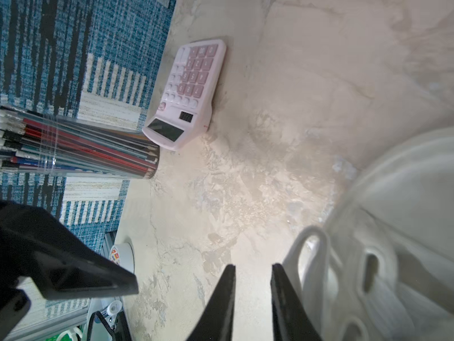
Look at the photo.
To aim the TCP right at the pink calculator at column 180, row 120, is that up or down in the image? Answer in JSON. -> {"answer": "up"}
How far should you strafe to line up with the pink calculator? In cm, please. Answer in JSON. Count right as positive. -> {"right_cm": -9.7}
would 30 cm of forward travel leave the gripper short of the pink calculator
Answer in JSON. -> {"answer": false}
